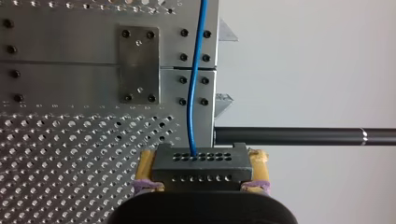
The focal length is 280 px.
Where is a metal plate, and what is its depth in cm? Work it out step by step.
Position in the image: (137, 65)
Endpoints: (138, 26), (138, 103)
Span in the image = 103 − 26 = 77 px
True span ≈ 9.9 cm
Distance = focal length × true span / span in the image = 280 × 9.9 / 77 = 36.0 cm
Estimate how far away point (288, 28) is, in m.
0.403
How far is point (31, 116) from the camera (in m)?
0.376
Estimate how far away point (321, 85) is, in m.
0.438
